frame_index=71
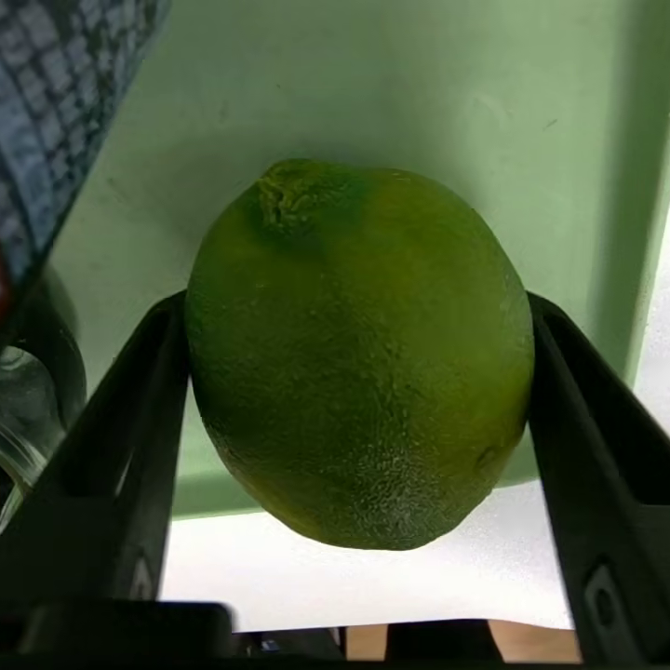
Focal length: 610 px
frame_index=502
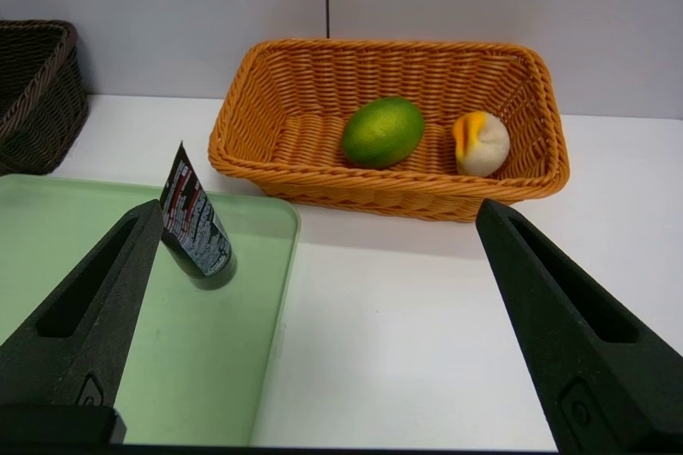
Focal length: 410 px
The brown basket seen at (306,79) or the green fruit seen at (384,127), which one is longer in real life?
the brown basket
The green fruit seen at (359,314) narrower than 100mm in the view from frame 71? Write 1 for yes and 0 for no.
1
